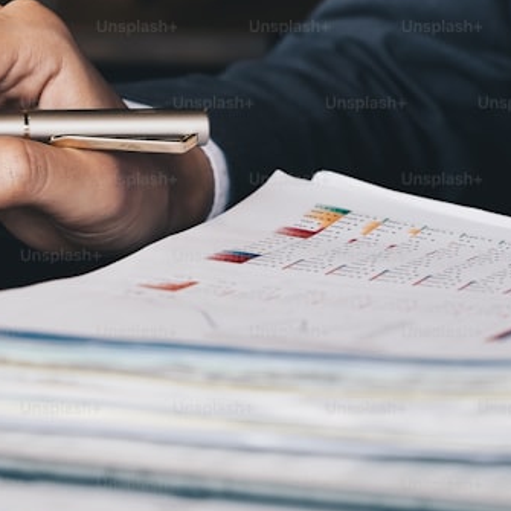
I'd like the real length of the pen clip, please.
around 44 millimeters
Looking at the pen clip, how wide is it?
I'd estimate 4 millimeters.
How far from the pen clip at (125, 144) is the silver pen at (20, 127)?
roughly 31 millimeters
